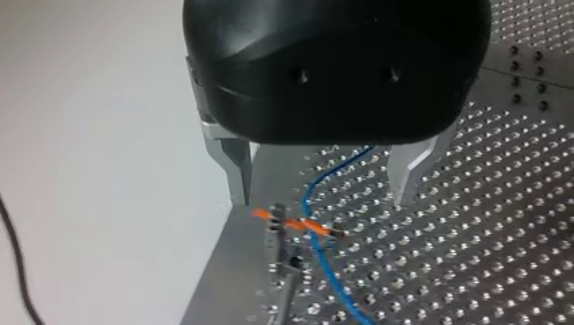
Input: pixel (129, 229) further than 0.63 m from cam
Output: Nope
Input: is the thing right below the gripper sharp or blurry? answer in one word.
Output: blurry
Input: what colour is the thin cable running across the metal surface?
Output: the cable is blue.
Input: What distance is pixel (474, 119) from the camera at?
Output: Maybe 0.446 m.
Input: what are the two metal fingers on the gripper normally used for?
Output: gripping and holding objects
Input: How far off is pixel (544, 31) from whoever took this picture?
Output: Approximately 0.548 m.
